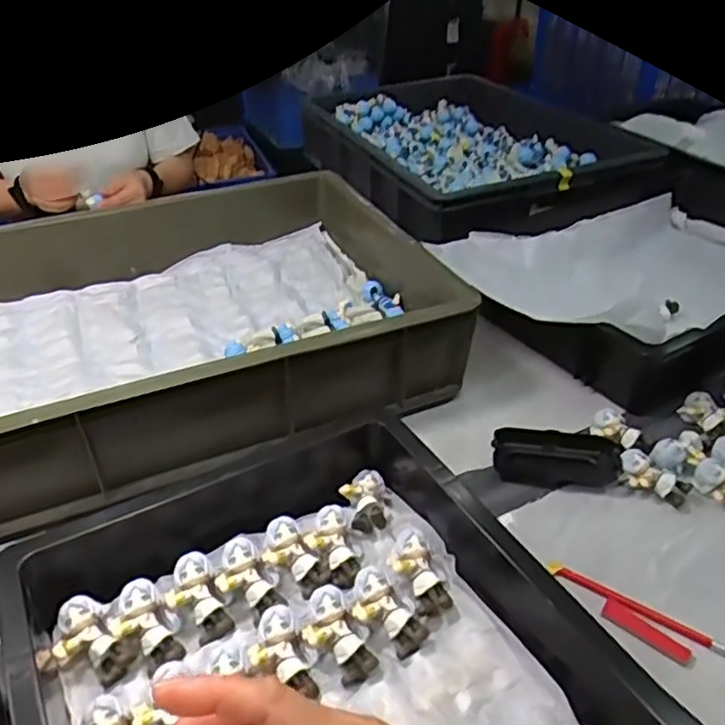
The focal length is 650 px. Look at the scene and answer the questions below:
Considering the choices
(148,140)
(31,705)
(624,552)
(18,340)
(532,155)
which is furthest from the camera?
(148,140)

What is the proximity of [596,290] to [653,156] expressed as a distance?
263 millimetres

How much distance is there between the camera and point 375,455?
0.55 meters

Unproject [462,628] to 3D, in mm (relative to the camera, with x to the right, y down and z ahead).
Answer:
(69, 183, 446)

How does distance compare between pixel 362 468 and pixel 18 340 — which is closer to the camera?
pixel 362 468

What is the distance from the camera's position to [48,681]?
41.6 centimetres

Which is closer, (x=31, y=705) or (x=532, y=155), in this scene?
(x=31, y=705)

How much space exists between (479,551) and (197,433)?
0.882 feet

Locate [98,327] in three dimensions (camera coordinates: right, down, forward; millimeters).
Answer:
(-301, -40, 744)

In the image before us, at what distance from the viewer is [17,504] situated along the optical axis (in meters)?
0.54

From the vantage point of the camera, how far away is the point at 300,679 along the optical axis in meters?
0.41

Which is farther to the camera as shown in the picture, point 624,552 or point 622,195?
point 622,195

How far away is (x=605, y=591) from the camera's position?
0.49 meters

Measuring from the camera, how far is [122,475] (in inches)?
22.37

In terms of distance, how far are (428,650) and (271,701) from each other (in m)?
0.22

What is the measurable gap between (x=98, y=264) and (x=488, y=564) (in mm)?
626

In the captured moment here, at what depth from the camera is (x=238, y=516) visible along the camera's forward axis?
528 millimetres

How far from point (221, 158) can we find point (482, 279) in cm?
152.9

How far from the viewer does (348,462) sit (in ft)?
1.82

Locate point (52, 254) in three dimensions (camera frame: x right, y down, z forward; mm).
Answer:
(-387, -136, 813)

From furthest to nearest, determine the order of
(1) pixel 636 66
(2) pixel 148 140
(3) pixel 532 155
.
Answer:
(1) pixel 636 66
(2) pixel 148 140
(3) pixel 532 155

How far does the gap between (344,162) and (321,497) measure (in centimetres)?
67.3

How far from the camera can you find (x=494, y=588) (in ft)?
1.53
